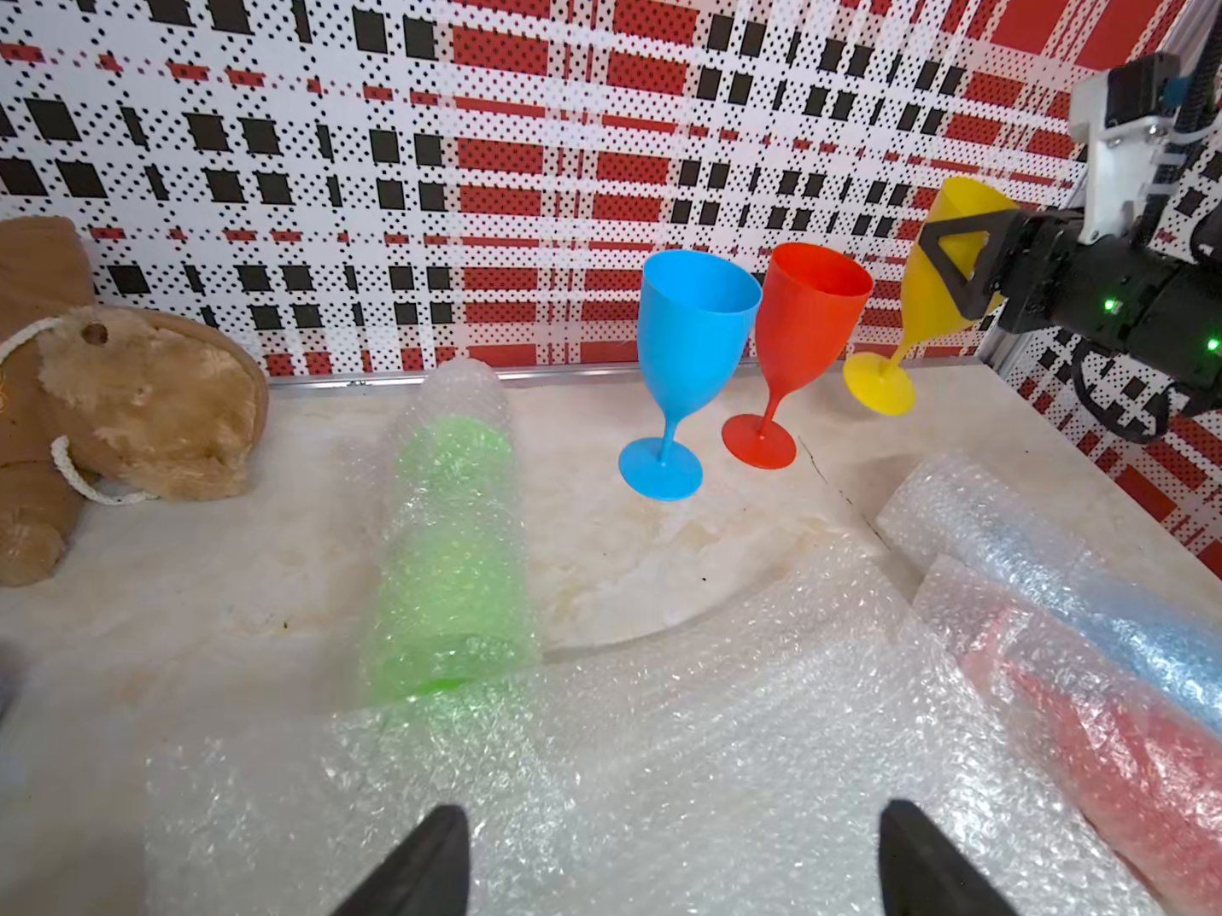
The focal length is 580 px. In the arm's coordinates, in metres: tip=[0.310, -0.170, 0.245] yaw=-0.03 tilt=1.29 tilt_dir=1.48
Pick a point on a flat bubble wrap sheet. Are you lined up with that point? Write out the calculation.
Flat bubble wrap sheet: pixel (684, 711)
Going straight down, the gripper lands: below the image
Offset right in the image ≈ 0.055 m
Offset up in the image ≈ 0.144 m
Image right, in the arm's axes = (cos(yaw), sin(yaw)) = (cos(-0.03), sin(-0.03)) = (1.000, -0.030)
Image up, in the arm's axes = (-sin(yaw), cos(yaw)) = (0.030, 1.000)
Move = offset right × image right + offset up × image up = 0.055 × (1.000, -0.030) + 0.144 × (0.030, 1.000) = (0.059, 0.142) m
Target = tip + move = (0.310, -0.170) + (0.059, 0.142) = (0.369, -0.028) m
Length of the move = √(0.059² + 0.142²) = 0.154 m
Lined up (within 0.02 m)? 0.154 ≥ 0.02, so no
